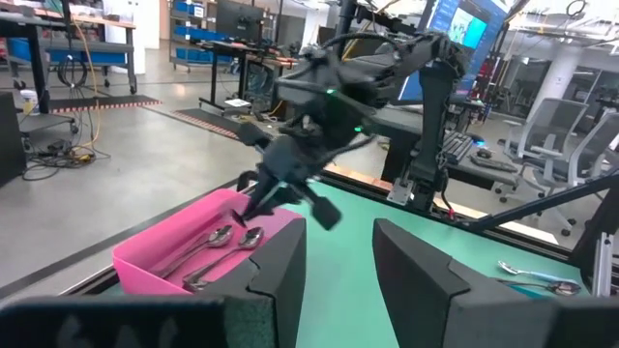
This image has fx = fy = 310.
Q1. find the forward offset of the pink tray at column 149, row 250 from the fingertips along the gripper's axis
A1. 30.2 centimetres ahead.

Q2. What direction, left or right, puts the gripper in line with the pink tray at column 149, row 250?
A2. My answer: left.

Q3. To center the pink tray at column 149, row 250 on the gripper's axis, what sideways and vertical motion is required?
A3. Shift 25.5 centimetres left and 20.7 centimetres down.

